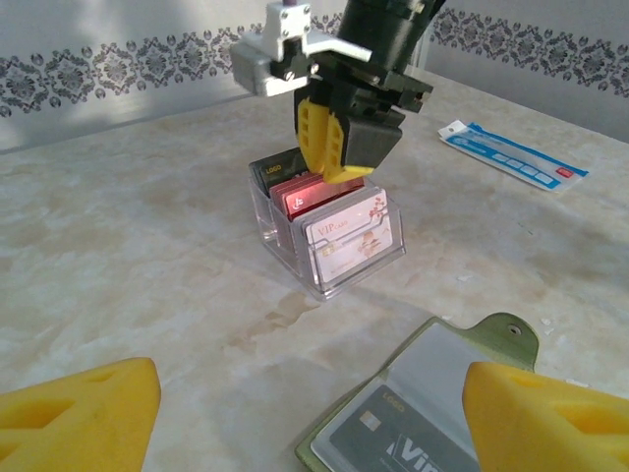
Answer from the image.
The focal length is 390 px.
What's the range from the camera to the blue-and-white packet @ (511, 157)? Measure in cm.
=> 51.3 cm
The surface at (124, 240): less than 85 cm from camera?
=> Yes
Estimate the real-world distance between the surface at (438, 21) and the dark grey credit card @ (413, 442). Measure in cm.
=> 86.5 cm
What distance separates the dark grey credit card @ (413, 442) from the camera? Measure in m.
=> 0.224 m
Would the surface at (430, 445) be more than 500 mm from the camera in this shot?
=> No
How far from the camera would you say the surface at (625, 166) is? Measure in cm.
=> 51.6 cm
